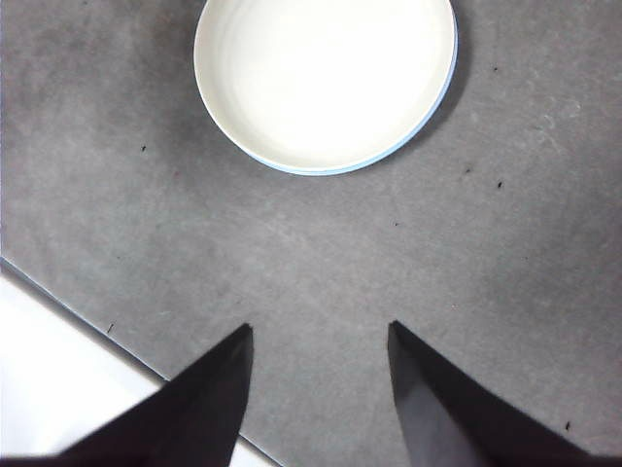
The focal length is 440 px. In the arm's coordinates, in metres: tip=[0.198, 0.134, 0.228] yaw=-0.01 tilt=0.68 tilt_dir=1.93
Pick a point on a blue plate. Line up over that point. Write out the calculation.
Blue plate: at (442, 92)
Spot straight below the gripper: (395, 346)
Error right in the picture: about 0.041 m
Error up in the picture: about 0.175 m
Picture right, in the arm's axes = (cos(yaw), sin(yaw)) = (cos(-0.01), sin(-0.01)) = (1.000, -0.010)
Picture up, in the arm's axes = (-sin(yaw), cos(yaw)) = (0.010, 1.000)
Move = error right * picture right + error up * picture up = 0.041 * (1.000, -0.010) + 0.175 * (0.010, 1.000) = (0.043, 0.175) m
Goal = tip + move = (0.198, 0.134) + (0.043, 0.175) = (0.241, 0.309) m
Distance to move = sqrt(0.043^2 + 0.175^2) = 0.180 m
Already lined up (within 0.02 m)? 0.180 >= 0.02, so no
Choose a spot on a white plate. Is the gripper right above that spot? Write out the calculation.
White plate: at (326, 79)
Spot straight below the gripper: (395, 346)
Error right in the picture: about -0.049 m
Error up in the picture: about 0.212 m
Picture right, in the arm's axes = (cos(yaw), sin(yaw)) = (cos(-0.01), sin(-0.01)) = (1.000, -0.010)
Picture up, in the arm's axes = (-sin(yaw), cos(yaw)) = (0.010, 1.000)
Move = error right * picture right + error up * picture up = -0.049 * (1.000, -0.010) + 0.212 * (0.010, 1.000) = (-0.047, 0.212) m
Goal = tip + move = (0.198, 0.134) + (-0.047, 0.212) = (0.151, 0.346) m
Distance to move = sqrt((-0.047)^2 + 0.212^2) = 0.217 m
Lined up (within 0.02 m)? 0.217 >= 0.02, so no
